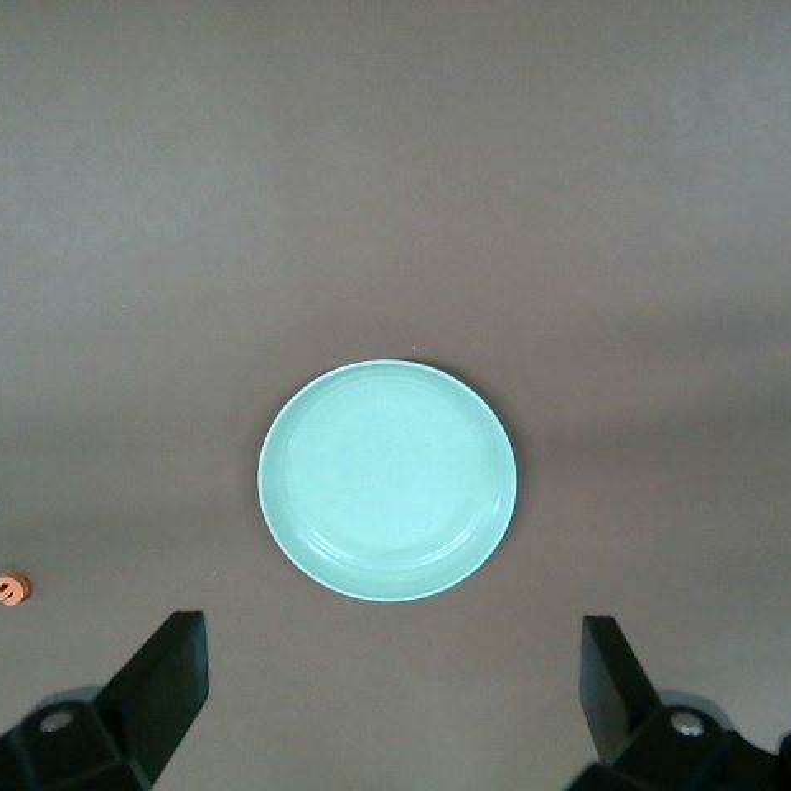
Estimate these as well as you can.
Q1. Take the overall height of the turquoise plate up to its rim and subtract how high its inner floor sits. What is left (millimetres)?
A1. 17

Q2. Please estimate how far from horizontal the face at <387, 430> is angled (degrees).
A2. 1

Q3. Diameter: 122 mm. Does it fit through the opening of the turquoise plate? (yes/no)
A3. yes

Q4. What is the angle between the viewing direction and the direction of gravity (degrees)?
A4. 14

